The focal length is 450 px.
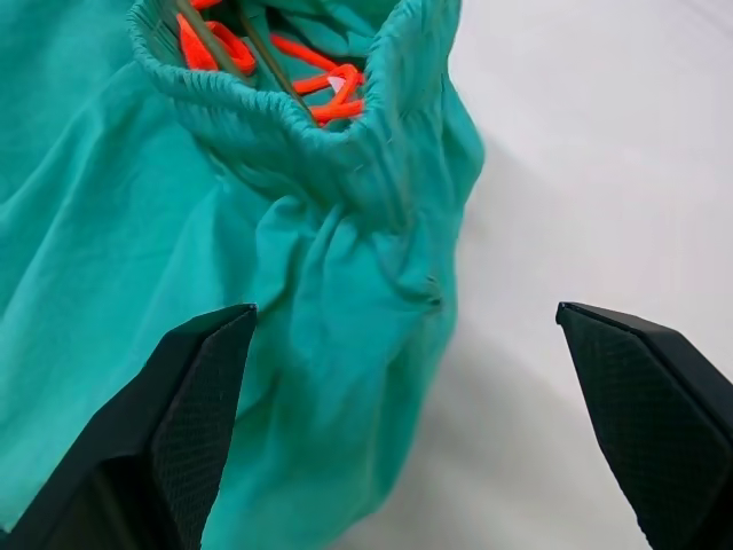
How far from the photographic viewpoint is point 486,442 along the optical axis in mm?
176

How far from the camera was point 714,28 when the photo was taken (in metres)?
0.295

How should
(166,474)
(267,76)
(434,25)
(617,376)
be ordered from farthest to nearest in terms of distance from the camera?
(267,76) → (434,25) → (617,376) → (166,474)

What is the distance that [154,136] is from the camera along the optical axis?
0.500 ft

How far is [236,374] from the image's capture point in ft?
0.299

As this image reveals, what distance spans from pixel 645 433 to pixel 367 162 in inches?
2.88

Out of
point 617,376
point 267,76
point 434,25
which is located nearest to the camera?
point 617,376

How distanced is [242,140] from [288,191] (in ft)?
0.059

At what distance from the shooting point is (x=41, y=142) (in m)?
0.149

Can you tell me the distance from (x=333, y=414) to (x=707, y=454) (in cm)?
7.5

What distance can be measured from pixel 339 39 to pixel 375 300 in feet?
0.391

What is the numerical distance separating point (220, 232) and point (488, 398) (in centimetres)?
12.2

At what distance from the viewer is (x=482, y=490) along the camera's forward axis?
0.170 m

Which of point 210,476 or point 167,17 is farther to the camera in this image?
point 167,17

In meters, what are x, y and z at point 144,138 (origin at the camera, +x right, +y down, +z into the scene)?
(-0.073, -0.047, 0.152)

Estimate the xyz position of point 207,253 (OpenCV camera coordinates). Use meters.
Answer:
(-0.044, -0.006, 0.130)

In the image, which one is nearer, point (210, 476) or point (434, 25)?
point (210, 476)

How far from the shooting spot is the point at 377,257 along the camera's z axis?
0.373 ft

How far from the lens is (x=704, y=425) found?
0.061 metres

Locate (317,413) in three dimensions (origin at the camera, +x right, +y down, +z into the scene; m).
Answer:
(-0.011, 0.034, 0.112)

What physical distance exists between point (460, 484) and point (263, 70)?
6.86 inches

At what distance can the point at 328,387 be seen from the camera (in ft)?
0.369

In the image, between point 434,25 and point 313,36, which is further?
point 313,36
